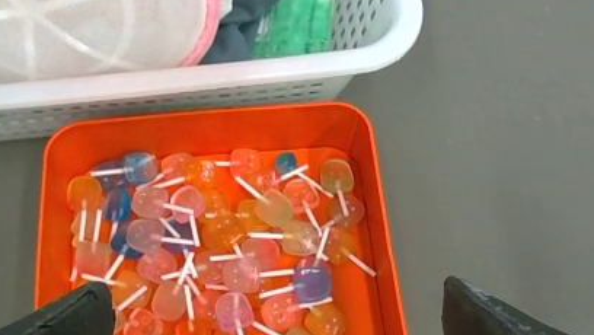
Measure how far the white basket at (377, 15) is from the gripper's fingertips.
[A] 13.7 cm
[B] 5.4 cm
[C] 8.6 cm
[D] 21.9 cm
D
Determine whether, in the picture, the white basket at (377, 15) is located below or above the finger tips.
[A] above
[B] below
A
